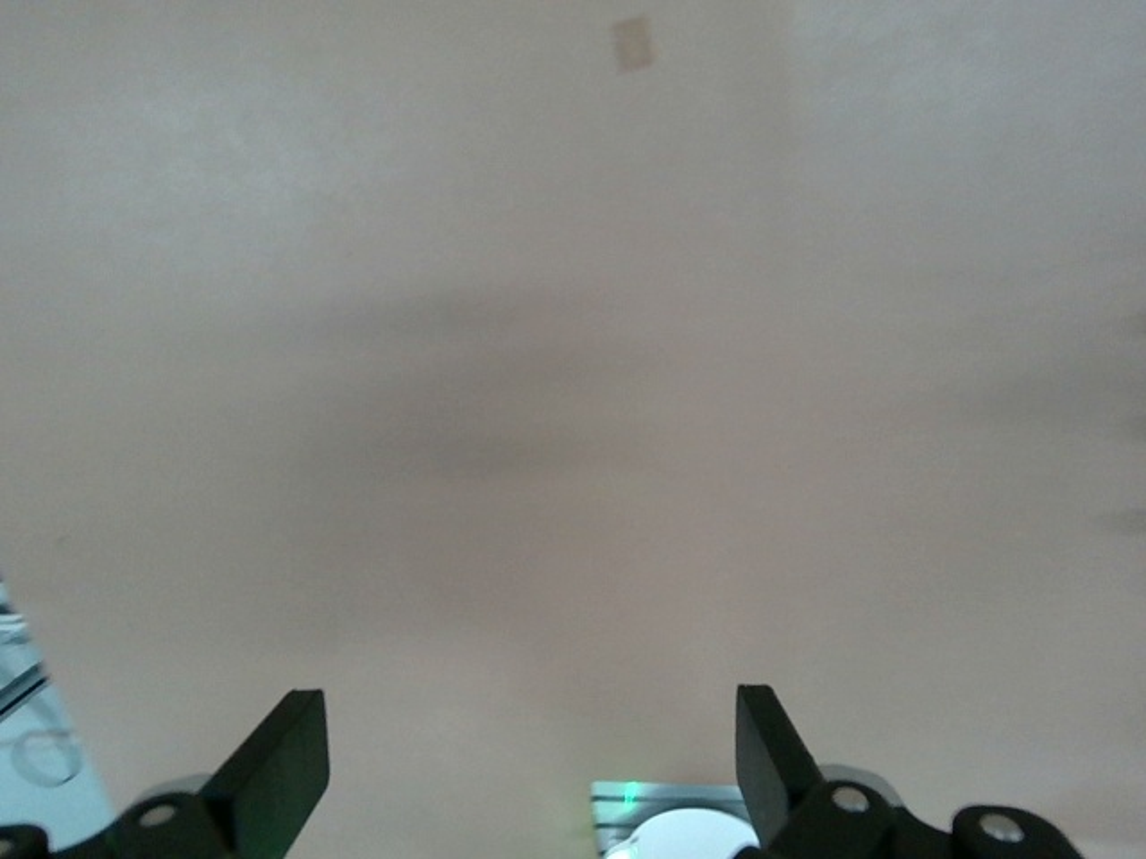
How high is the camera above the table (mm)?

The camera is at 511 mm.

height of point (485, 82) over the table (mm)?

It's 0 mm up.

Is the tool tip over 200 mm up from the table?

Yes.

